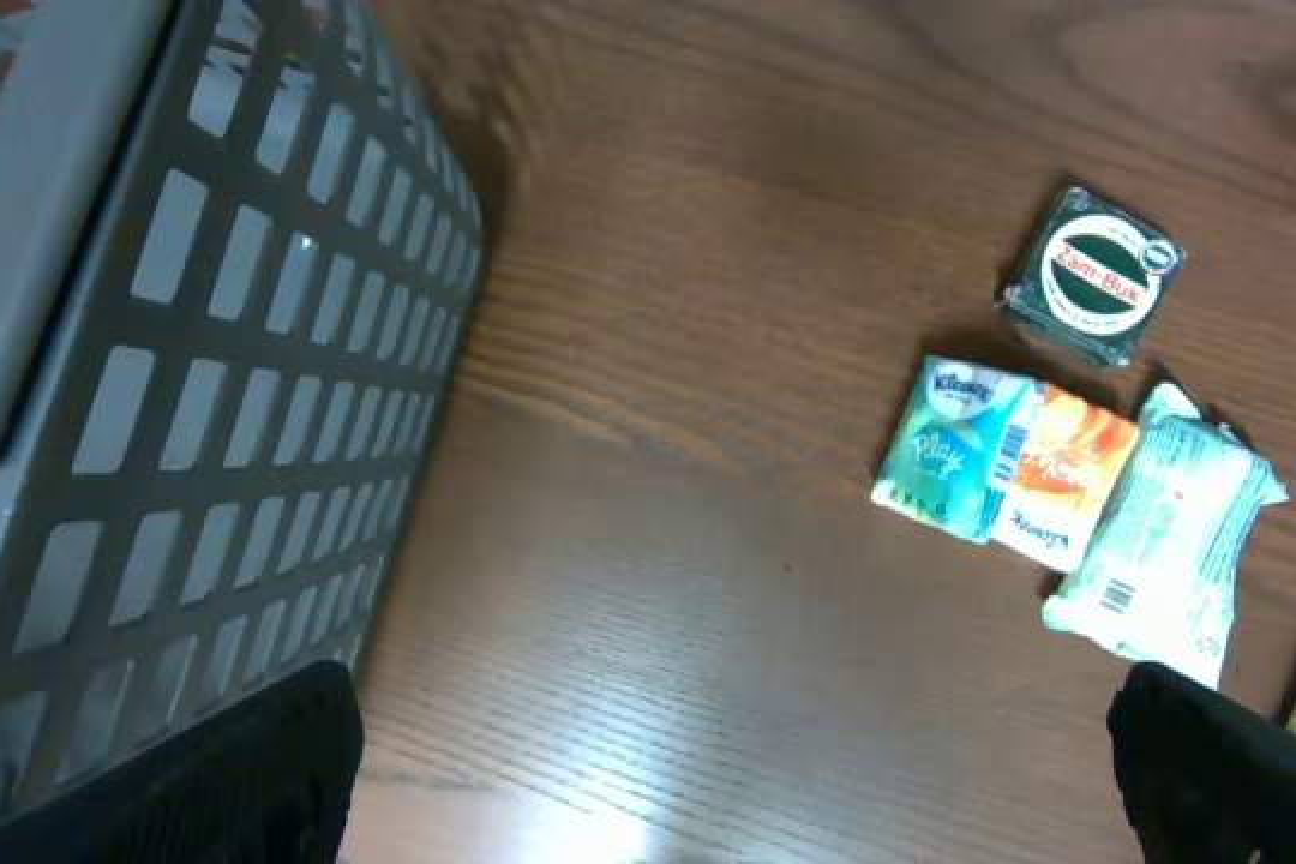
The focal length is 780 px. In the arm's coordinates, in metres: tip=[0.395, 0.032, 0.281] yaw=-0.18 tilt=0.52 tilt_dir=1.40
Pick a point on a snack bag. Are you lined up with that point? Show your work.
Snack bag: at (1146, 598)
Going straight down, the gripper lands at: (725, 540)
Error right in the image ≈ 0.188 m
Error up in the image ≈ -0.022 m
Image right, in the arm's axes = (cos(yaw), sin(yaw)) = (cos(-0.18), sin(-0.18)) = (0.984, -0.179)
Image up, in the arm's axes = (-sin(yaw), cos(yaw)) = (0.179, 0.984)
Move = error right × image right + error up × image up = 0.188 × (0.984, -0.179) + (-0.022) × (0.179, 0.984) = (0.181, -0.055) m
Target = tip + move = (0.395, 0.032) + (0.181, -0.055) = (0.576, -0.023) m
Distance to move = √(0.181² + (-0.055)²) = 0.189 m
Lined up (within 0.02 m)? 0.189 ≥ 0.02, so no
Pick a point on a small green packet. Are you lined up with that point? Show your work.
Small green packet: at (1102, 262)
Going straight down, the gripper lands at: (725, 540)
Error right in the image ≈ 0.172 m
Error up in the image ≈ 0.131 m
Image right, in the arm's axes = (cos(yaw), sin(yaw)) = (cos(-0.18), sin(-0.18)) = (0.984, -0.179)
Image up, in the arm's axes = (-sin(yaw), cos(yaw)) = (0.179, 0.984)
Move = error right × image right + error up × image up = 0.172 × (0.984, -0.179) + 0.131 × (0.179, 0.984) = (0.193, 0.098) m
Target = tip + move = (0.395, 0.032) + (0.193, 0.098) = (0.588, 0.130) m
Distance to move = √(0.193² + 0.098²) = 0.216 m
Lined up (within 0.02 m)? 0.216 ≥ 0.02, so no
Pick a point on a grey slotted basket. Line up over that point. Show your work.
Grey slotted basket: at (250, 351)
Going straight down, the gripper lands at: (725, 540)
Error right in the image ≈ -0.123 m
Error up in the image ≈ 0.059 m
Image right, in the arm's axes = (cos(yaw), sin(yaw)) = (cos(-0.18), sin(-0.18)) = (0.984, -0.179)
Image up, in the arm's axes = (-sin(yaw), cos(yaw)) = (0.179, 0.984)
Move = error right × image right + error up × image up = -0.123 × (0.984, -0.179) + 0.059 × (0.179, 0.984) = (-0.110, 0.080) m
Target = tip + move = (0.395, 0.032) + (-0.110, 0.080) = (0.285, 0.112) m
Distance to move = √((-0.110)² + 0.080²) = 0.136 m
Already lined up (within 0.02 m)? 0.136 ≥ 0.02, so no
